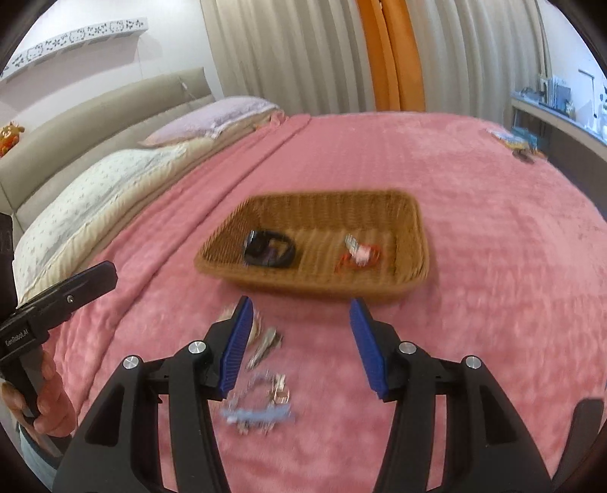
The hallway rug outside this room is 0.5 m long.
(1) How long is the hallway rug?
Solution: 0.5 m
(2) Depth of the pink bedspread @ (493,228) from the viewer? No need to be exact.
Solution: 12 inches
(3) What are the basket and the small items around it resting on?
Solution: They are resting on a bed covered with a fuzzy pink bedspread.
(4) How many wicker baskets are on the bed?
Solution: One
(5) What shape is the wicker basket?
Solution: Rectangular with rounded corners
